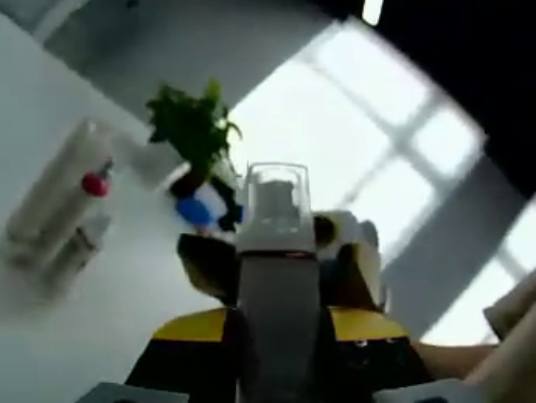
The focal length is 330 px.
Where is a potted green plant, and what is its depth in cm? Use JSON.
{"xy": [196, 126], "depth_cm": 110.1}
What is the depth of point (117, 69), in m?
2.723
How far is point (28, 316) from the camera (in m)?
0.231
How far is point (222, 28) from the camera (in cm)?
276.8
